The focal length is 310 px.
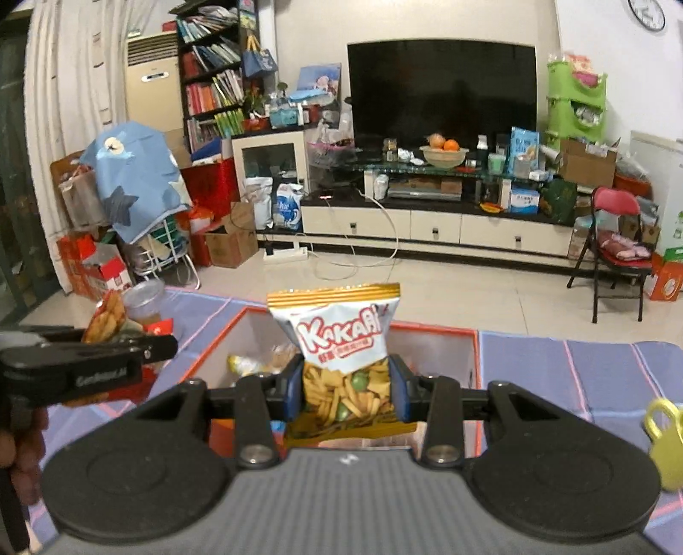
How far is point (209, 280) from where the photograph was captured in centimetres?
151.3

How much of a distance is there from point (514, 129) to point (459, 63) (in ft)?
1.46

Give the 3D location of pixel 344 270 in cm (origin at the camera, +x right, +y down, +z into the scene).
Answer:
(-3.5, -7.2, 151.0)

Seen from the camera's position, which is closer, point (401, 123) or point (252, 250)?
point (401, 123)

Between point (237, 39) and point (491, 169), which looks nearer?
point (491, 169)

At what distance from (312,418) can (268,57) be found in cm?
224.1

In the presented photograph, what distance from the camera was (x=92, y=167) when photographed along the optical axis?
1.12 metres

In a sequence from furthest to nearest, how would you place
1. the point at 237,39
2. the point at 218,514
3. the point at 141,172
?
the point at 237,39
the point at 141,172
the point at 218,514

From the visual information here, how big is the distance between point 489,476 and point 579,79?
6.245ft

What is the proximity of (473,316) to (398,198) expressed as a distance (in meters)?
0.69

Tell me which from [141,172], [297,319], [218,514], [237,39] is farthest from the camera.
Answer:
[237,39]

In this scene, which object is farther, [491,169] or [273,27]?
[273,27]

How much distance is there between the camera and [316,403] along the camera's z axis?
0.394ft

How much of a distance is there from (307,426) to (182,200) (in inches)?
58.49

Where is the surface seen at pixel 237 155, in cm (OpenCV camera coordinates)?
(-66.2, -75.4, 165.9)

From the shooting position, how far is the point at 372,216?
4.900 feet

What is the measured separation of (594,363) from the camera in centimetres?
36.9

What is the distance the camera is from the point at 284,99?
1699 millimetres

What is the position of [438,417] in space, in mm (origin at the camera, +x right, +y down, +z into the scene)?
(21, 33, 72)

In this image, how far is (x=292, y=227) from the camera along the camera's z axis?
1673 millimetres

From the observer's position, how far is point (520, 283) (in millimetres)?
1317

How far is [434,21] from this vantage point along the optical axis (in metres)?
1.39

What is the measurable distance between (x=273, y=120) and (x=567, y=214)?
1.54 m
